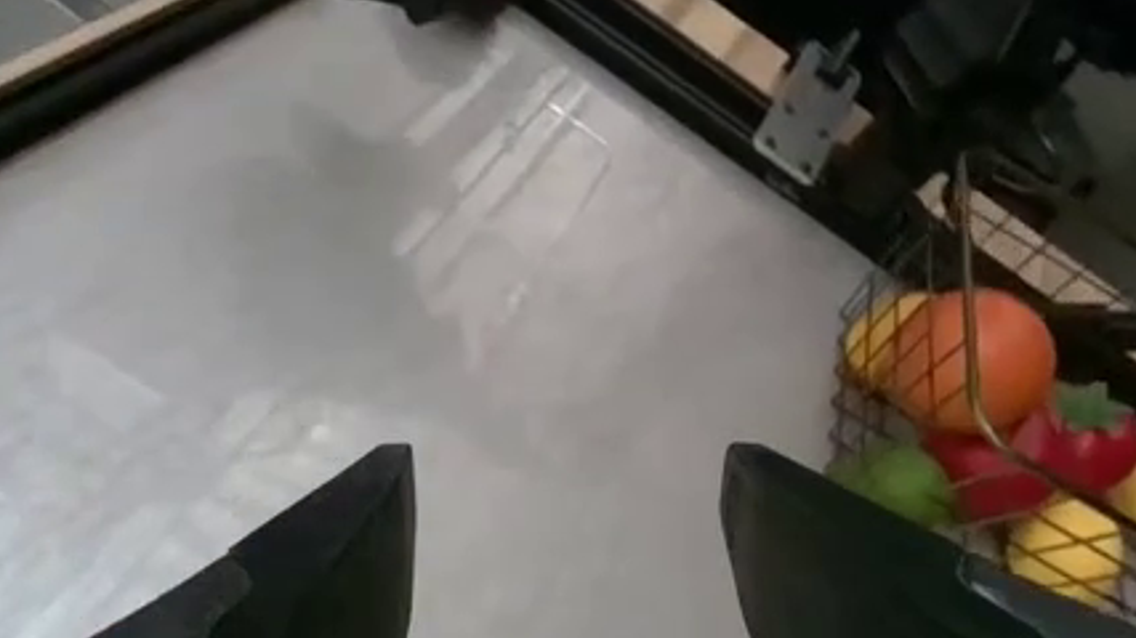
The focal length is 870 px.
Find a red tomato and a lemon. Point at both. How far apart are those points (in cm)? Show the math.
Red tomato: pixel (1076, 437), depth ≈ 43.0 cm
Lemon: pixel (1062, 543), depth ≈ 42.3 cm
Difference in the image plane ≈ 5.3 cm
Depth difference = 43.0 − 42.3 = 0.7 cm
Distance = √(difference in the image plane² + depth difference²) = √(5.3² + 0.7²) = 5.3 cm
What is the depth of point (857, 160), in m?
0.568
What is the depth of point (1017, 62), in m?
0.467
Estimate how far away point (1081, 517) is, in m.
0.431
